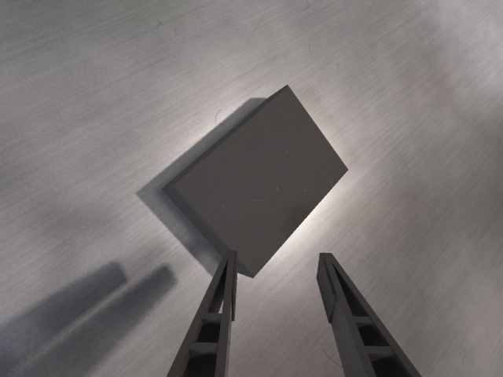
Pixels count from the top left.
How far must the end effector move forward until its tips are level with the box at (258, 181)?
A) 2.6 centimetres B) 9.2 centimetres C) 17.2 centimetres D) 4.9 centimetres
D)
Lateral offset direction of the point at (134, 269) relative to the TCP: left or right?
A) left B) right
A)
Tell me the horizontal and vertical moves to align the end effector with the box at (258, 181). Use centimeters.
0.5 centimetres to the left, 0.8 centimetres up.
